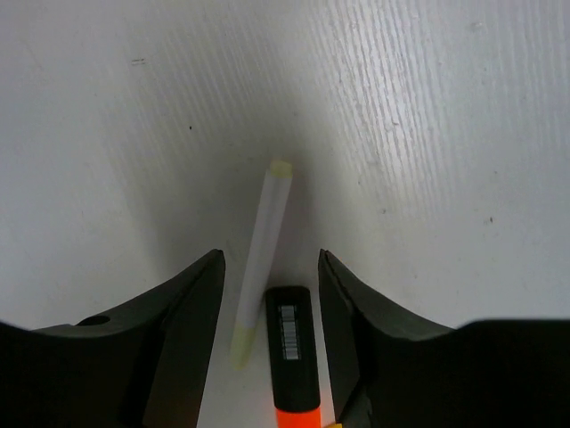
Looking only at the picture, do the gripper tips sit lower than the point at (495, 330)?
no
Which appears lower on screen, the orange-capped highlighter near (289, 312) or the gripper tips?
the orange-capped highlighter near (289, 312)
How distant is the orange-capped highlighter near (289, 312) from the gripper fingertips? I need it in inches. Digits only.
1.9
